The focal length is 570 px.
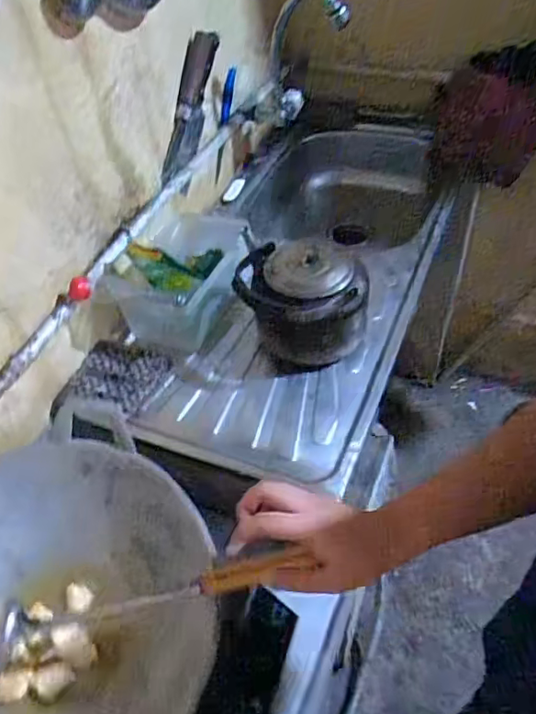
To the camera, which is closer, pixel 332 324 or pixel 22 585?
pixel 22 585

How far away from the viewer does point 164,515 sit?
65.0cm

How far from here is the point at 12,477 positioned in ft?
2.225

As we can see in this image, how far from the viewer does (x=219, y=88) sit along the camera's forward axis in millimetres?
1199

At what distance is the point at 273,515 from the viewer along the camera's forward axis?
19.03 inches

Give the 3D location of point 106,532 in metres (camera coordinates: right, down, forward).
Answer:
(-0.196, 0.214, 0.694)

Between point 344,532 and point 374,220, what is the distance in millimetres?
1277

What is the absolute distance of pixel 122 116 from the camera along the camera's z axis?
0.903m

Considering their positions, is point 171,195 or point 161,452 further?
point 171,195

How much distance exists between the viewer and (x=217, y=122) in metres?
1.212

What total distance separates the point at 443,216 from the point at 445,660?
0.936 meters

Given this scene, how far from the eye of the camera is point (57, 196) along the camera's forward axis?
787mm

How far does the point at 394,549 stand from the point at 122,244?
0.618m

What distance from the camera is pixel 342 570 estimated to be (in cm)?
48.7

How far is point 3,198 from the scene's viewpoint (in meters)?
0.694

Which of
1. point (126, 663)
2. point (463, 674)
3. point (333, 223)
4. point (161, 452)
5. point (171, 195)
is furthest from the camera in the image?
point (333, 223)

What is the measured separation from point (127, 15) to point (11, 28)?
232mm

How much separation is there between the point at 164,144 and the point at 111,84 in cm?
22.2

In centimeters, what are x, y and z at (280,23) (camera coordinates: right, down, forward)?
(2.6, -68.9, 117.7)

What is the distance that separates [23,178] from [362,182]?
103.5 cm

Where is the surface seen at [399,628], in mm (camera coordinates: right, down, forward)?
(290, 596, 1253)

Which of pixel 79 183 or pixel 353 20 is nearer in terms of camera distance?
pixel 79 183

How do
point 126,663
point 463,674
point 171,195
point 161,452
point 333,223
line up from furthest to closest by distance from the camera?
point 333,223 > point 463,674 > point 171,195 > point 161,452 > point 126,663
